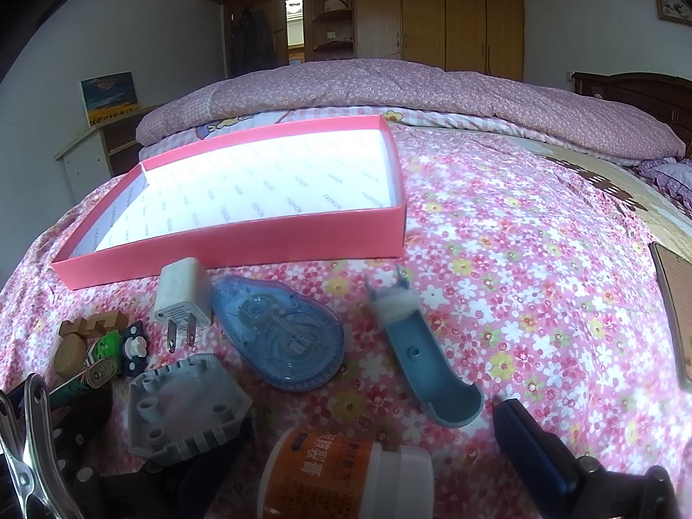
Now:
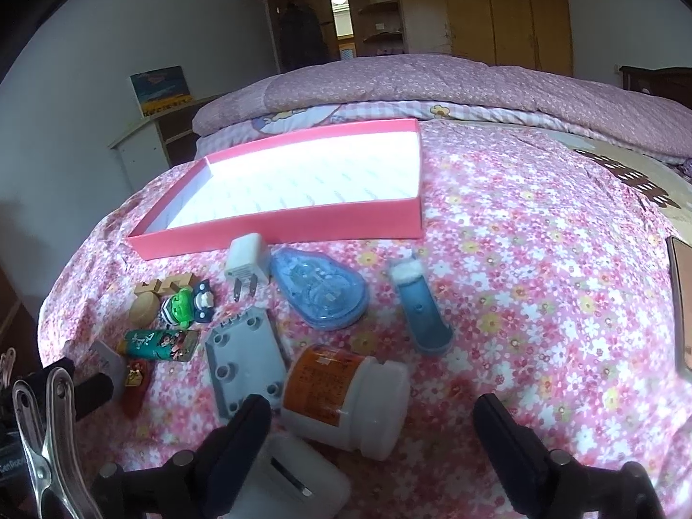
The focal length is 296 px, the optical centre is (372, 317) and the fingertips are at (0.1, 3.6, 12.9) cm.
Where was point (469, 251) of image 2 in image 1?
[461, 271]
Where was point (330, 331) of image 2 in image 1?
[299, 392]
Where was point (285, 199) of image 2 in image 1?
[228, 210]
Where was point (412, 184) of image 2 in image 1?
[382, 188]
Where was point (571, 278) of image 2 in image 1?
[576, 298]
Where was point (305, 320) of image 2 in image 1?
[264, 377]
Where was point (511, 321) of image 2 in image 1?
[525, 359]
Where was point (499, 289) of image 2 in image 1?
[504, 319]
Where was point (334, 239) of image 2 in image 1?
[292, 260]
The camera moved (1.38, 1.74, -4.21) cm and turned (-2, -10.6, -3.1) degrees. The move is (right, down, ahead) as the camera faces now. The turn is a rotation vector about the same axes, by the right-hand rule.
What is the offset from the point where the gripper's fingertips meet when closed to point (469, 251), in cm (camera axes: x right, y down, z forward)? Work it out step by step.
Match in image 1: (461, 271)
Lens distortion: small
Corrected for the turn = (461, 271) rotated by (2, 10.6, 3.1) degrees = (529, 263)
Parallax in x = 529 - 469 = 60 px
Pixels from centre = 529 - 372 = 157 px
Depth = (focal length * move right - pixels from centre * move ahead) / parallax = (296 * 1.38 - 157 * (-4.21)) / 60 = (408.48 - (-660.97)) / 60 = 1069.45 / 60 = 17.8 cm
Right of the camera ~ 6.1 cm
Down from the camera ~ -4.2 cm
From the fingertips = (right, down, depth) - fingertips = (6.1, -4.2, 17.8) - (0.1, 3.6, 12.9) = (6.0, -7.8, 4.9) cm
Between the fingers? no
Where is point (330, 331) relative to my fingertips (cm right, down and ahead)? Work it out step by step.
Match in image 1: (299, 392)
Lens distortion: small
Corrected for the turn = (299, 392) rotated by (2, 10.6, 3.1) degrees = (352, 377)
Parallax in y = 377 - 331 = 46 px
Pixels from centre = 377 - 317 = 60 px
Depth = (focal length * move down - pixels from centre * move ahead) / parallax = (296 * 1.74 - 60 * (-4.21)) / 46 = (515.04 - (-252.6)) / 46 = 767.64 / 46 = 16.7 cm
Right of the camera = (x - centre x) * depth / focal length = (330 - 372) * 16.7 / 296 = -2.4 cm
Down from the camera = (y - centre y) * depth / focal length = (331 - 317) * 16.7 / 296 = 0.8 cm
From the fingertips = (right, down, depth) - fingertips = (-2.4, 0.8, 16.7) - (0.1, 3.6, 12.9) = (-2.5, -2.8, 3.8) cm
Between the fingers? no
